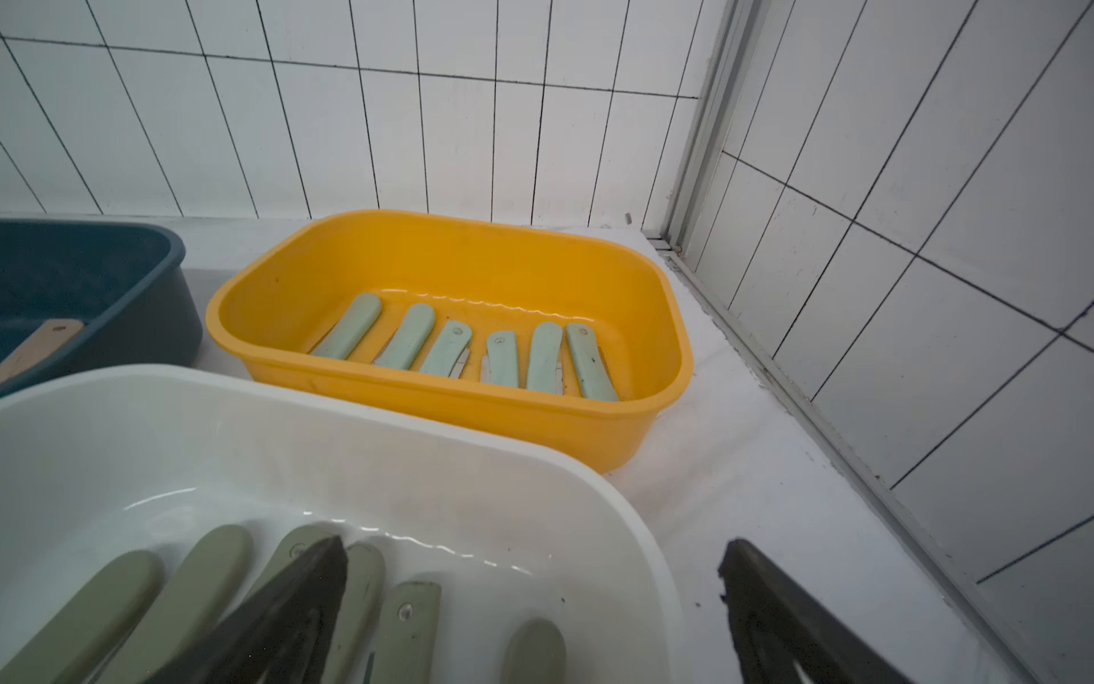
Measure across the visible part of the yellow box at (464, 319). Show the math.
True size ≈ 24.2 cm
Endpoints: (252, 262), (690, 380)
Size in pixels = sqrt((690 - 252)^2 + (380 - 262)^2) = 454 px
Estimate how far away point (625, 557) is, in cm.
12.3
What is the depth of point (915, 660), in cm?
16.0
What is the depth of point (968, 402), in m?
0.226
